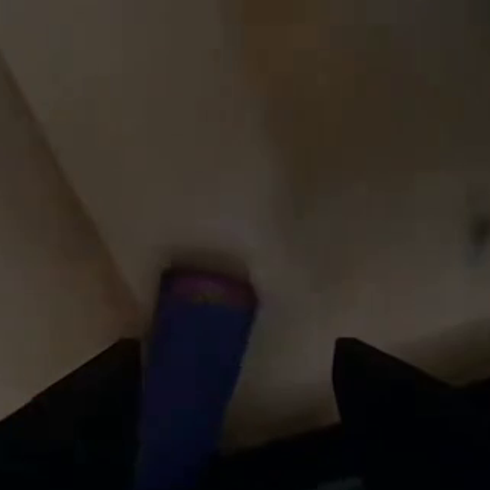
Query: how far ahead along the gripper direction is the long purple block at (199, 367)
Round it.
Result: Depth-wise, along the approach, the long purple block at (199, 367) lies in front of the fingers by 1 inch.
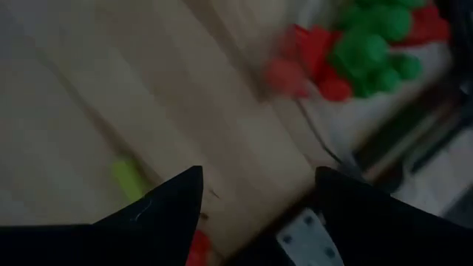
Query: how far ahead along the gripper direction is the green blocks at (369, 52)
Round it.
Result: Depth-wise, along the approach, the green blocks at (369, 52) lies in front of the fingers by 4 inches.
